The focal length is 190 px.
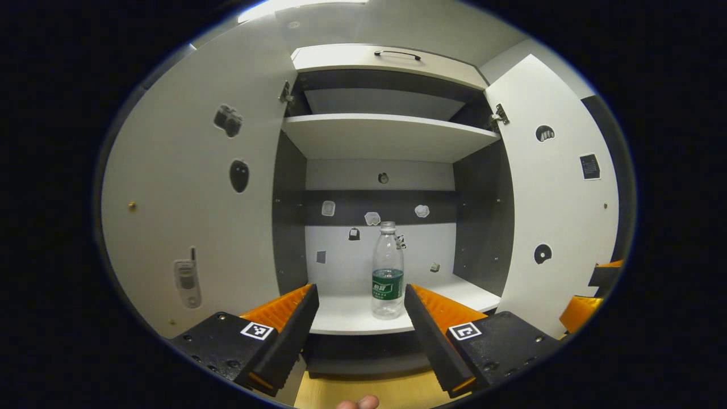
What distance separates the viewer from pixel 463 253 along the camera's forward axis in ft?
1.609

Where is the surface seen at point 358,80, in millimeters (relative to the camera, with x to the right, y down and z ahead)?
(-11, -342, 331)

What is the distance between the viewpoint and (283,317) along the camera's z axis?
0.280 ft

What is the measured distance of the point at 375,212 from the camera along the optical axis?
1.737 feet

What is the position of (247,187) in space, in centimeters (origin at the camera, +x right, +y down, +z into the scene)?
(-13.7, -2.6, 18.3)

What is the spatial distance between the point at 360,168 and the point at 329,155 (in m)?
0.102

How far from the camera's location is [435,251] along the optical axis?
0.539 m

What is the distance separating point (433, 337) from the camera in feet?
0.214

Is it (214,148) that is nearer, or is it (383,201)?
(214,148)

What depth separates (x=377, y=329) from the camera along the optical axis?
266 mm

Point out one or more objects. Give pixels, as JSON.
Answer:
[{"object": "handle", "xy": [397, 54]}, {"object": "clear bottle", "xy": [388, 270]}]

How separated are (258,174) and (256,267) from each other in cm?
13.9

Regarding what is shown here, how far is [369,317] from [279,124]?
45.1cm

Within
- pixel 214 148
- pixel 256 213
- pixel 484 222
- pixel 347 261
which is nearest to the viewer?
pixel 214 148

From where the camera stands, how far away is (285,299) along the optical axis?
108mm

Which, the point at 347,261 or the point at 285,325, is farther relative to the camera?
the point at 347,261

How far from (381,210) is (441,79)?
44.5 centimetres

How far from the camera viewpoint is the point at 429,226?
0.539 meters
